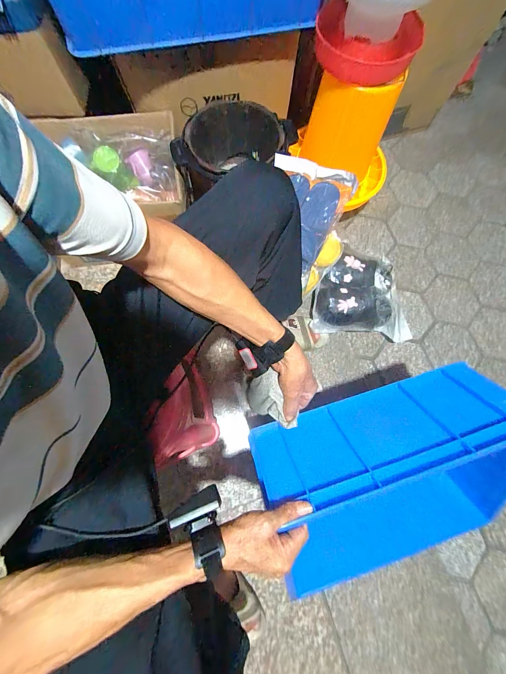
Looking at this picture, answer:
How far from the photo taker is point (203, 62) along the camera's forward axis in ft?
2.074

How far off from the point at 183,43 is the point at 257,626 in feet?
4.341

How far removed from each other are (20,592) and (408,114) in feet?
5.314

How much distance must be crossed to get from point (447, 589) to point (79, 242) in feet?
3.291

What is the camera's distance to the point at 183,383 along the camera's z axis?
535 millimetres

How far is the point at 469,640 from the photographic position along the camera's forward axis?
2.059 feet

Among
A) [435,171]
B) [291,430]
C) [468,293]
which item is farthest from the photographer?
[435,171]

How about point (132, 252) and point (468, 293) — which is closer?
point (132, 252)

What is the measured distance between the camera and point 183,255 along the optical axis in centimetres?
30.3

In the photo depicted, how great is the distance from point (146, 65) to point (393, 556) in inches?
48.72

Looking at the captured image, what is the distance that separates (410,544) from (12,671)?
0.653m

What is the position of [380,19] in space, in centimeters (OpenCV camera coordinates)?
(27.7, -68.7, 56.5)

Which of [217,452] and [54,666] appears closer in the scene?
[54,666]

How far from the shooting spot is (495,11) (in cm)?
79.0

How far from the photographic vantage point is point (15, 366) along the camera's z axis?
0.704ft

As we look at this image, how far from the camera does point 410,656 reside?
1.947 ft

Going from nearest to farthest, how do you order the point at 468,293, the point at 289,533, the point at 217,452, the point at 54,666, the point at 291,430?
the point at 54,666 < the point at 289,533 < the point at 291,430 < the point at 217,452 < the point at 468,293

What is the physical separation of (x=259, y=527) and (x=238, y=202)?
1.388 ft

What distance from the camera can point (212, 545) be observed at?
1.022 feet

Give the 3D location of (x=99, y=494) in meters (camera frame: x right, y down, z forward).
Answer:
(-0.211, 0.217, 0.359)

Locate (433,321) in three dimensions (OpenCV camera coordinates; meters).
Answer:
(0.590, -0.050, 0.855)

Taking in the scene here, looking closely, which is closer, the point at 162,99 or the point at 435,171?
the point at 162,99

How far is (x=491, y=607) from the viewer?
2.116ft
